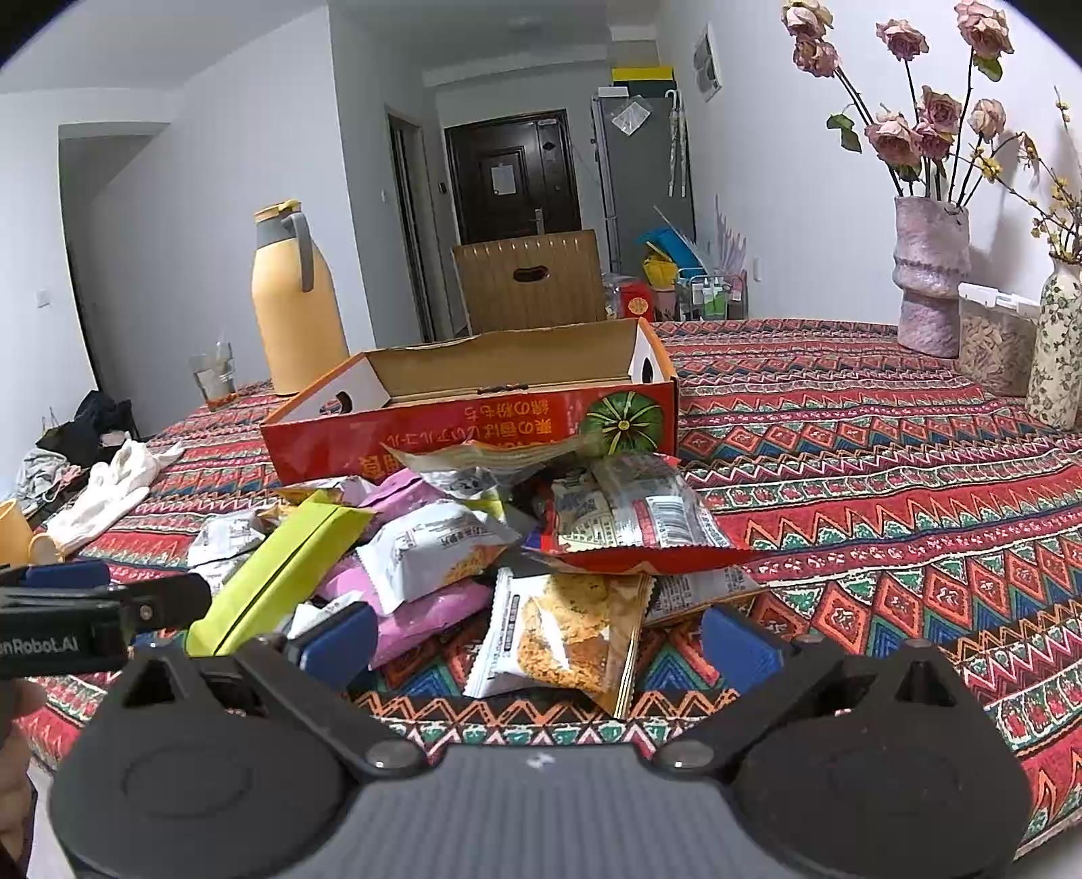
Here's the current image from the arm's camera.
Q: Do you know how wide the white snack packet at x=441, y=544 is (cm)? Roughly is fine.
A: 4 centimeters
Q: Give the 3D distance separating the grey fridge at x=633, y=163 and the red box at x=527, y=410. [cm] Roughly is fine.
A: 303 centimeters
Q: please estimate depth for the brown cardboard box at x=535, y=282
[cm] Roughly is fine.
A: 127 centimeters
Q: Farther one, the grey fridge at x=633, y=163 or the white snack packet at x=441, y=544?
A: the grey fridge
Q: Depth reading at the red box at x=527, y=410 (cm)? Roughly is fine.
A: 34 centimeters
